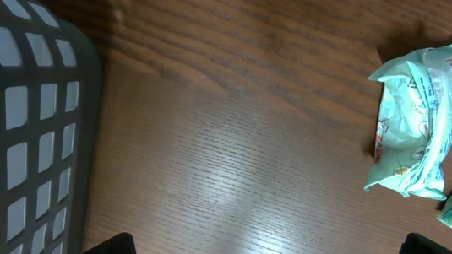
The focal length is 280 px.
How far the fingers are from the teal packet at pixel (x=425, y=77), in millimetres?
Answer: 161 mm
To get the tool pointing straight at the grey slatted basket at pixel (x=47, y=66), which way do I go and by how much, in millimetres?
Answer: left: 128 mm / up: 48 mm
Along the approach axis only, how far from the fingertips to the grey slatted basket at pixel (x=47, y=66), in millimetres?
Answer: 94 mm
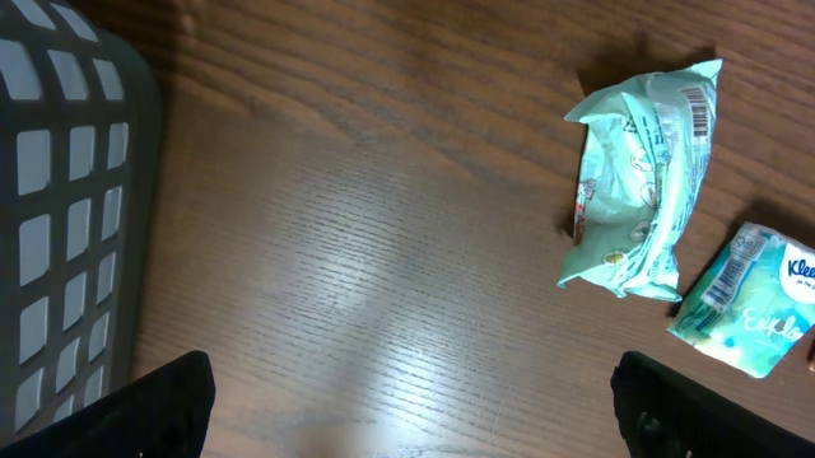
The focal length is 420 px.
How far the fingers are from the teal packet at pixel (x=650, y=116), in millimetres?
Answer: 162 mm
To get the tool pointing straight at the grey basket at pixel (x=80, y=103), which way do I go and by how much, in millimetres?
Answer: left: 128 mm / up: 46 mm
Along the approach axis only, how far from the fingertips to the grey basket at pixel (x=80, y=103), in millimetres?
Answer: 93 mm
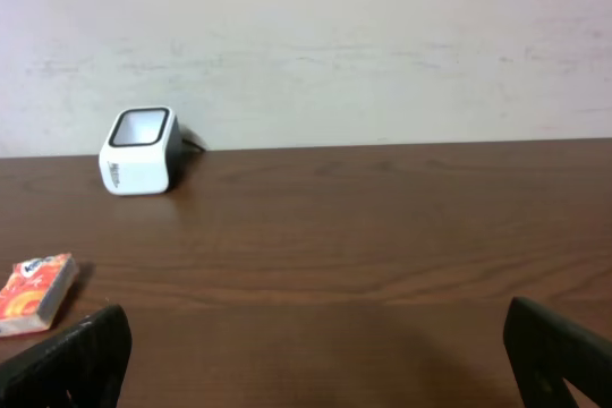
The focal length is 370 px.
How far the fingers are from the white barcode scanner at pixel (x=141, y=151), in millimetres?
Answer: 449 mm
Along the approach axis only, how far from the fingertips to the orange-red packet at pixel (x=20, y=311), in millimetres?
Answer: 154 mm
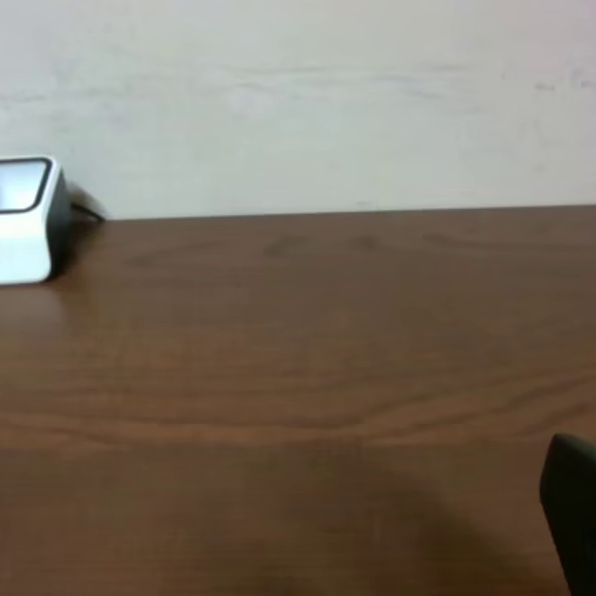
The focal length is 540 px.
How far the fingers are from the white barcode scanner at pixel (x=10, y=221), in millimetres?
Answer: 448 mm
